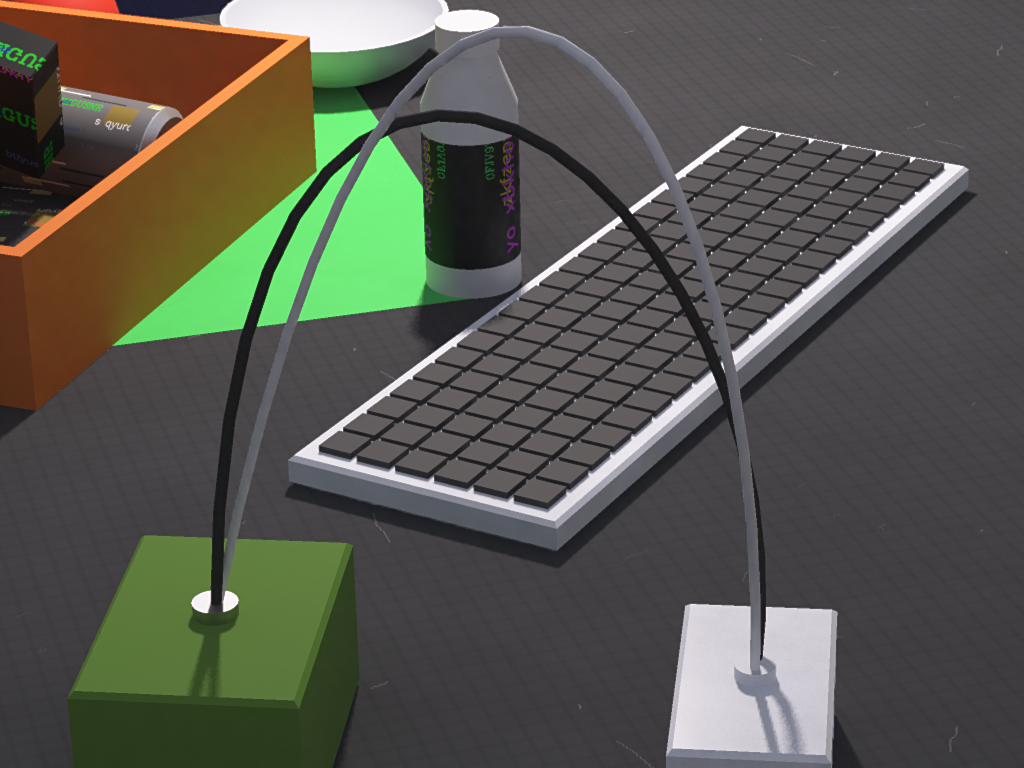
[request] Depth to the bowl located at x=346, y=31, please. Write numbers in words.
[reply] One hundred eighty-one centimetres.
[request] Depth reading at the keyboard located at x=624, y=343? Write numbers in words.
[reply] One hundred forty-one centimetres.
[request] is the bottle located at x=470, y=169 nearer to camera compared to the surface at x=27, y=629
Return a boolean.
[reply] False
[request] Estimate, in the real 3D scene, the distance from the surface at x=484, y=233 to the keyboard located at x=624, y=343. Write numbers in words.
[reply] Eleven centimetres.
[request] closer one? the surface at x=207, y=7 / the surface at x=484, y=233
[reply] The surface at x=484, y=233.
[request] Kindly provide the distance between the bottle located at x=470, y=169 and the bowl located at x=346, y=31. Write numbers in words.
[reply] Thirty-seven centimetres.
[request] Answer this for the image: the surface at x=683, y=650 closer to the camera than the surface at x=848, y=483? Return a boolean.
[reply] True
